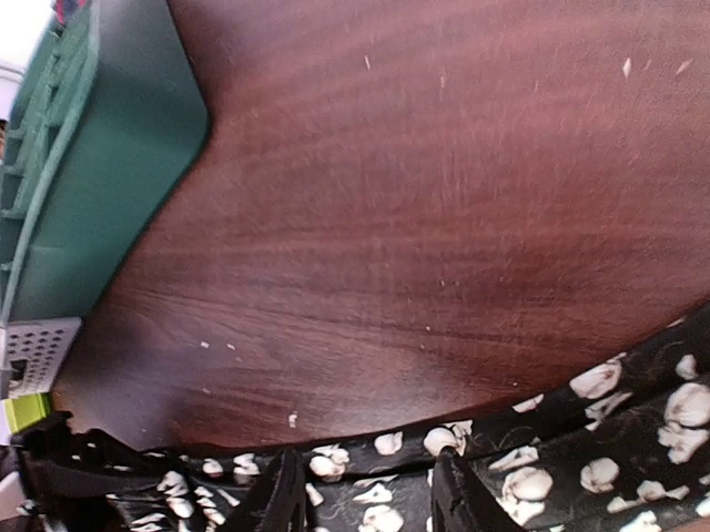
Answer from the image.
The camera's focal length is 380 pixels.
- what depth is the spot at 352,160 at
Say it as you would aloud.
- six inches
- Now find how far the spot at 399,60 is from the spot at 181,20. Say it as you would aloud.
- nine inches
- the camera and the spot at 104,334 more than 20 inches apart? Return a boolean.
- false
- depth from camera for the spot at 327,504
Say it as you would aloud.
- five inches
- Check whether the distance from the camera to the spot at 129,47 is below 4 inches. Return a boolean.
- false
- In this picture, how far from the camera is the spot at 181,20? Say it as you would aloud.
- nine inches
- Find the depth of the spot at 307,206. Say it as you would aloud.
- six inches
